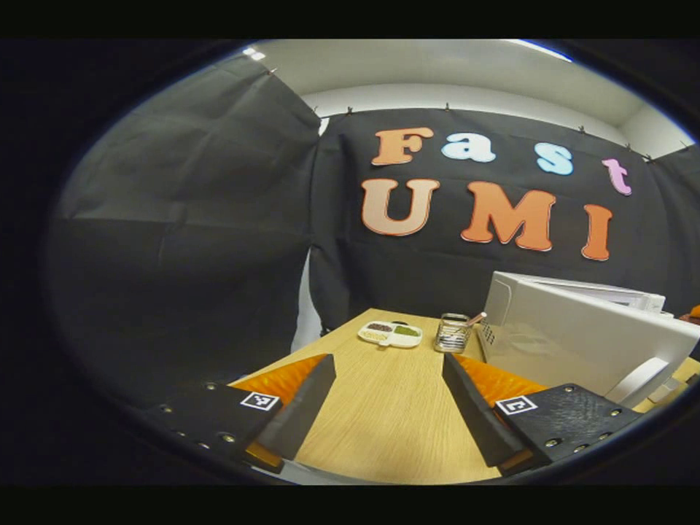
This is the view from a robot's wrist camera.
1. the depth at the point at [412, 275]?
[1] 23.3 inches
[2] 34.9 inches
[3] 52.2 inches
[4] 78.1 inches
[2]
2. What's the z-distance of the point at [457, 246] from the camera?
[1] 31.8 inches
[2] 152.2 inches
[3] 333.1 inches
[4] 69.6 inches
[1]
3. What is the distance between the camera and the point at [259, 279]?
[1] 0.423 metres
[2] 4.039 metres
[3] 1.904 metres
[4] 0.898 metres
[4]
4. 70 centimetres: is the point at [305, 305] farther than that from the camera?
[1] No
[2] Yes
[2]
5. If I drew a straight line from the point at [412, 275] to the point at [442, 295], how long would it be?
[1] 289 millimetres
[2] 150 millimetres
[2]
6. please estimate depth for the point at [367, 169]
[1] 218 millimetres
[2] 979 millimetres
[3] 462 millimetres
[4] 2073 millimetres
[2]
